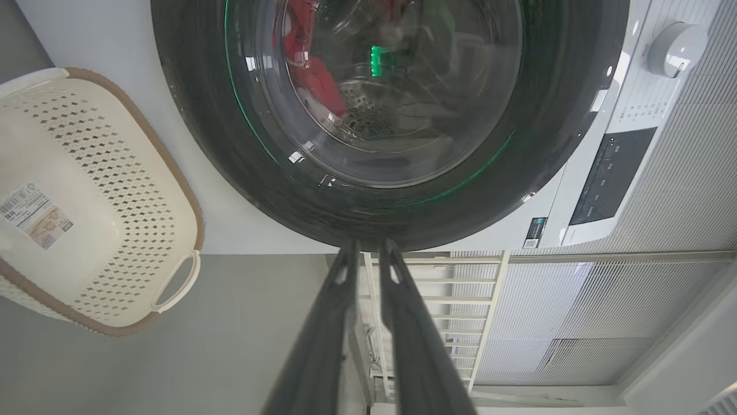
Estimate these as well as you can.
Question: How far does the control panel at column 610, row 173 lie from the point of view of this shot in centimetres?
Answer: roughly 39.5 cm

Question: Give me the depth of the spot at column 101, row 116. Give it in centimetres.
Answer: roughly 34.5 cm

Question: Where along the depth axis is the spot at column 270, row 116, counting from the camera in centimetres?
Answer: roughly 35.6 cm

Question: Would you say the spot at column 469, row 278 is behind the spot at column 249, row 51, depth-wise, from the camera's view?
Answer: yes

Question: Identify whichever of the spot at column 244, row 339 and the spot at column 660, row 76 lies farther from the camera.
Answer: the spot at column 244, row 339

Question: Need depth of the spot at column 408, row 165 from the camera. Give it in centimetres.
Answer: roughly 40.8 cm

